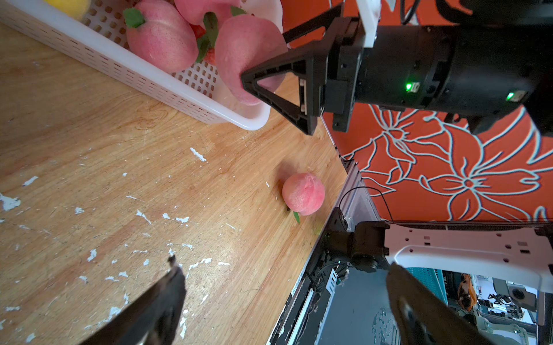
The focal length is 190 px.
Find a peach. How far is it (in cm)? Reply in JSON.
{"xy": [302, 188], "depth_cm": 35.5}
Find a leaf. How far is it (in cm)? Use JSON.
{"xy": [133, 16], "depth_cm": 20.2}
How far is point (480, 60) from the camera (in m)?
0.126
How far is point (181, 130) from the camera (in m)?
0.281
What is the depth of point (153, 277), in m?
0.228
